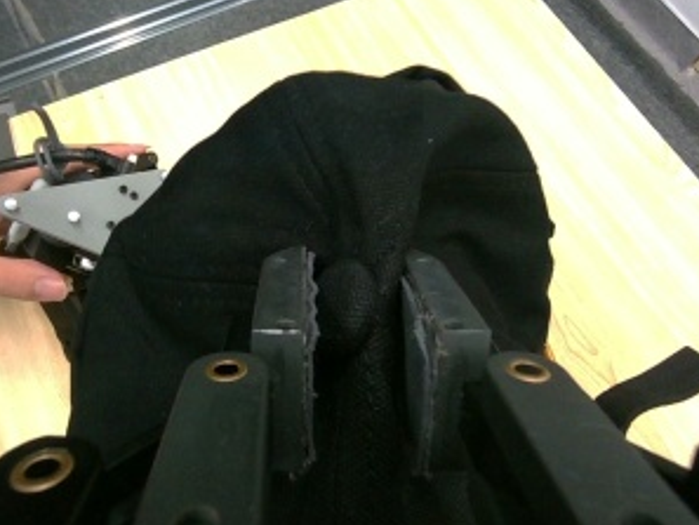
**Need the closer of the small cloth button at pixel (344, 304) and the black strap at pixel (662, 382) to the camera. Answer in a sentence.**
Of the small cloth button at pixel (344, 304) and the black strap at pixel (662, 382), nearest the camera position is the small cloth button.

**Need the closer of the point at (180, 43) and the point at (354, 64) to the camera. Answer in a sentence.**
Of the point at (180, 43) and the point at (354, 64), nearest the camera position is the point at (354, 64).

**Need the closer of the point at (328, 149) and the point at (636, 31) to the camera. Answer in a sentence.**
Of the point at (328, 149) and the point at (636, 31), nearest the camera position is the point at (328, 149).

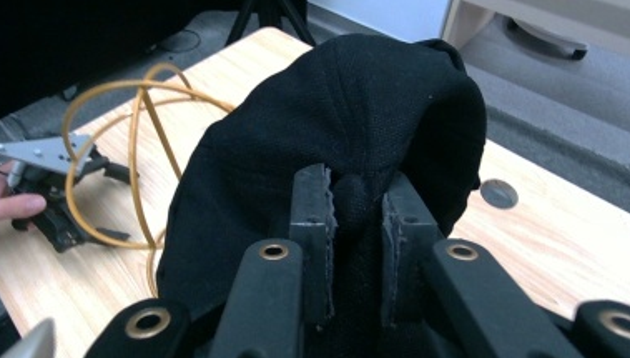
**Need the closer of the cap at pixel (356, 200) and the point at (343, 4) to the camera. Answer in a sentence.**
Of the cap at pixel (356, 200) and the point at (343, 4), nearest the camera position is the cap at pixel (356, 200).

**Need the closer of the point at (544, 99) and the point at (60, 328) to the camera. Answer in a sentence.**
Of the point at (544, 99) and the point at (60, 328), nearest the camera position is the point at (60, 328).

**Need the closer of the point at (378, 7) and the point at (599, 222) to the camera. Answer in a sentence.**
Of the point at (378, 7) and the point at (599, 222), nearest the camera position is the point at (599, 222).

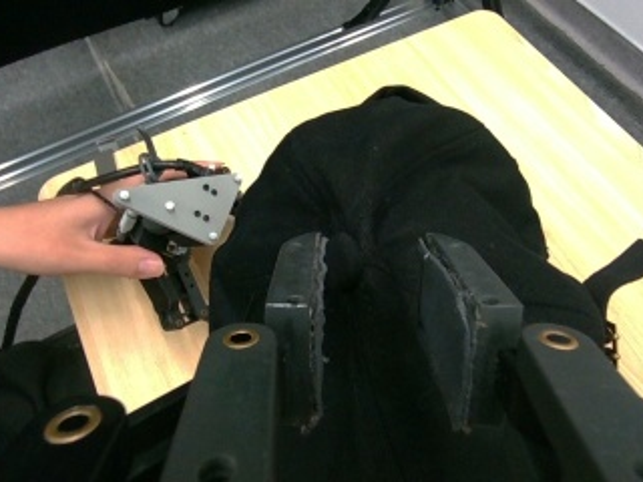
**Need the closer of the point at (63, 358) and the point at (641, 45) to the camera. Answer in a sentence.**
Of the point at (63, 358) and the point at (641, 45), nearest the camera position is the point at (63, 358).

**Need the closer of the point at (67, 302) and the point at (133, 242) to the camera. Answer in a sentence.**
Of the point at (67, 302) and the point at (133, 242), nearest the camera position is the point at (133, 242).

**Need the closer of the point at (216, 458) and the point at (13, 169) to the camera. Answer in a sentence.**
Of the point at (216, 458) and the point at (13, 169), nearest the camera position is the point at (216, 458).

